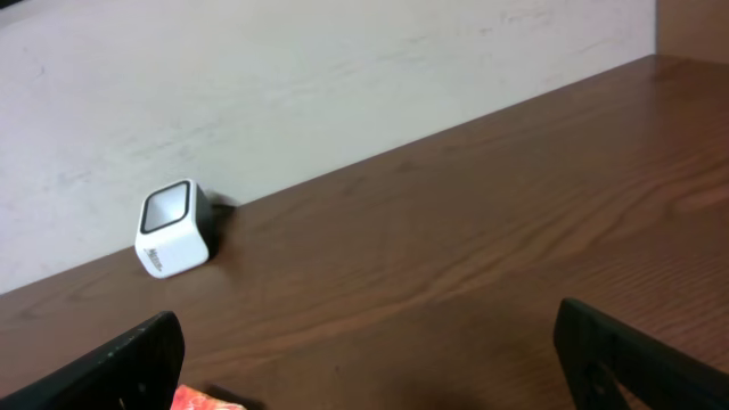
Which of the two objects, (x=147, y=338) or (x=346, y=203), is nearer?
(x=147, y=338)

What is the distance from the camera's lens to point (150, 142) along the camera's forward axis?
565 millimetres

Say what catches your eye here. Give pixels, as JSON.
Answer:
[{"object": "orange box", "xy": [210, 402]}]

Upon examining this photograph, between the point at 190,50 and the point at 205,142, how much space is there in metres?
0.134

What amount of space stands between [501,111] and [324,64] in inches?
11.40

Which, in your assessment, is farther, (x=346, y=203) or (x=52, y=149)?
(x=52, y=149)

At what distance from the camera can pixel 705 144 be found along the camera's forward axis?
363 millimetres

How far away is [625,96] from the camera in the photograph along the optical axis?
49.4 centimetres

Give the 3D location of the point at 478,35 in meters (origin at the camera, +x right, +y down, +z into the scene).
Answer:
(0.173, -0.246, 0.539)

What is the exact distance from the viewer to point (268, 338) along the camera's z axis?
1.119 ft

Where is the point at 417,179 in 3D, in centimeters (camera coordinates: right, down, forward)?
(7.5, -3.2, 49.6)

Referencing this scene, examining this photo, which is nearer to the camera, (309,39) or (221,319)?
(221,319)

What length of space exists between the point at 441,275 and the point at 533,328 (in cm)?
9.2

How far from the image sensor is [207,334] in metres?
0.374

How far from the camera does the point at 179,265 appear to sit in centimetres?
49.4

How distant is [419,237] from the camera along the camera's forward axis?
1.281 feet

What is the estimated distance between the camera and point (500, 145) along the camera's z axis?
49.8cm

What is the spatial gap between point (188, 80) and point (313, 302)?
38.0 centimetres
